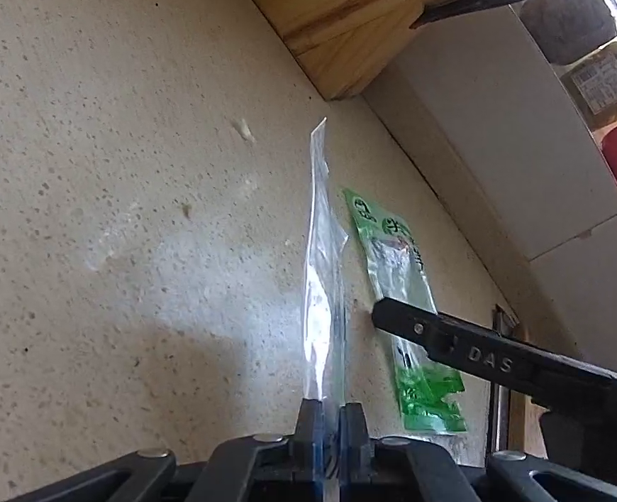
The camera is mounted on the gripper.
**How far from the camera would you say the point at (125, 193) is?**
21.1 centimeters

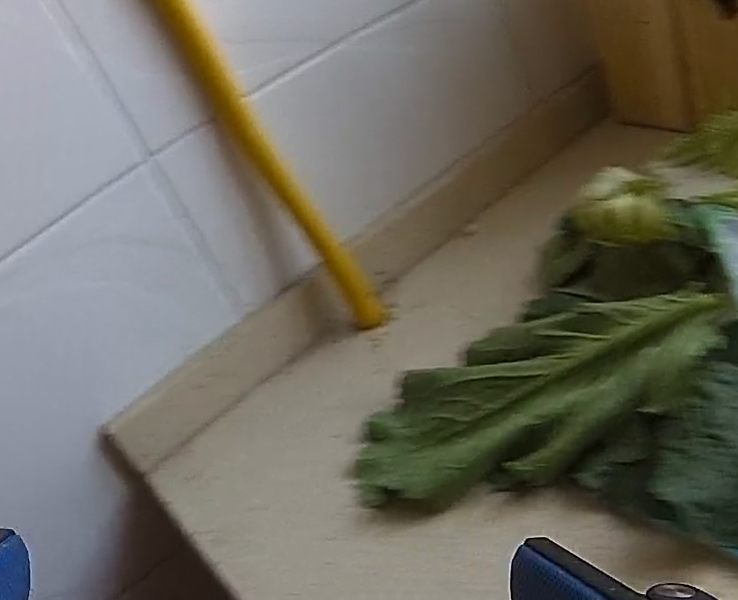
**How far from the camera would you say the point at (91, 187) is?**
44.2 centimeters

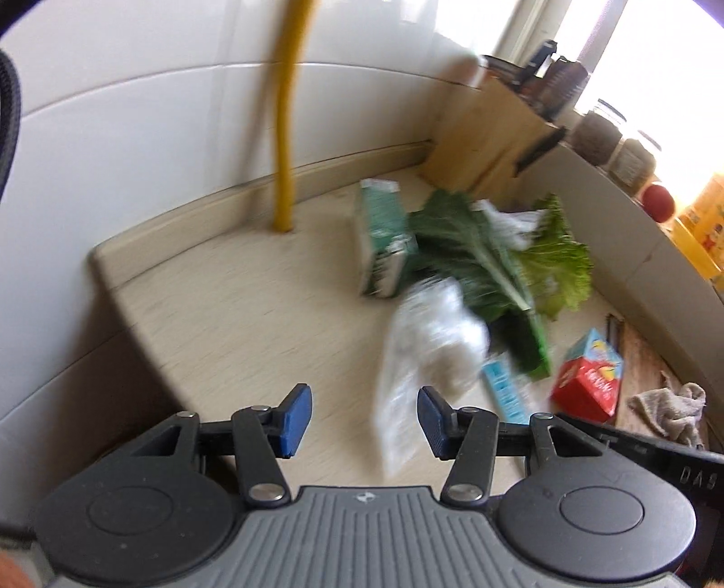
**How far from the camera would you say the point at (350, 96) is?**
33.4 centimeters

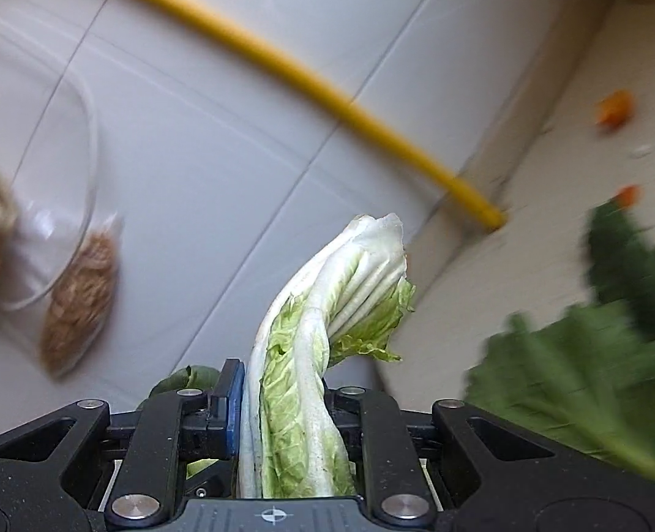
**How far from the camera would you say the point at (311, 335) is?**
12.0 centimeters

